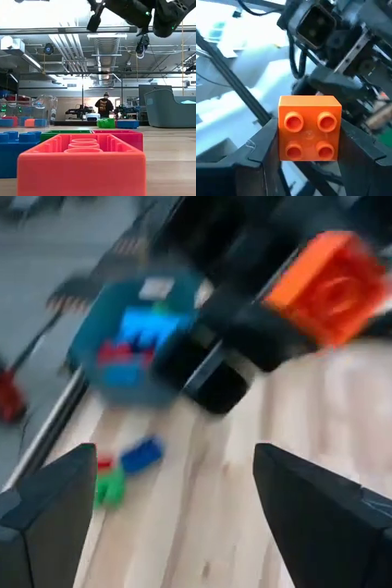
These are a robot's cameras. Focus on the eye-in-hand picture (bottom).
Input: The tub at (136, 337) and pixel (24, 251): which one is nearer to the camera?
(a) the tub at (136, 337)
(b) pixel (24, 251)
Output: (a)
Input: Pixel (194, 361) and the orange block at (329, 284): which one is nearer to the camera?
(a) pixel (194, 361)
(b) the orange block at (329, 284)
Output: (b)
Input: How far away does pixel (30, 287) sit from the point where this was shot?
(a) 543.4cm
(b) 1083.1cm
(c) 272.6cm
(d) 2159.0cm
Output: (c)
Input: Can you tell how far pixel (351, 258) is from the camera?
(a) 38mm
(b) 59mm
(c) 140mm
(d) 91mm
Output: (c)
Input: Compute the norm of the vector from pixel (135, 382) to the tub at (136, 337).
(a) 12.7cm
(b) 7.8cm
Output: (a)
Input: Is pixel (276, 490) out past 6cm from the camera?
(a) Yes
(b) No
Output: (a)
